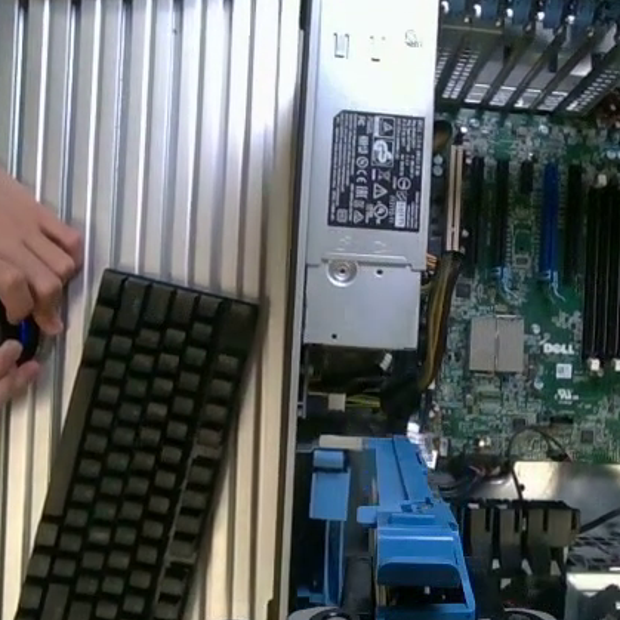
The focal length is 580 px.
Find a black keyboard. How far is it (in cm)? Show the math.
Pixel: (156, 394)
Opposite edges: (50, 481), (208, 522)
Apparent size = sqrt((208 - 50)**2 + (522 - 481)**2) = 163 px
Real size ~ 12.3 cm
Distance from the camera = focal length * real size / apparent size = 580 * 12.3 / 163 = 43.8 cm
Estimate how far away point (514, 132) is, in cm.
47.9
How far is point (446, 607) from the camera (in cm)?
10.4
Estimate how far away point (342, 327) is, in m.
0.32
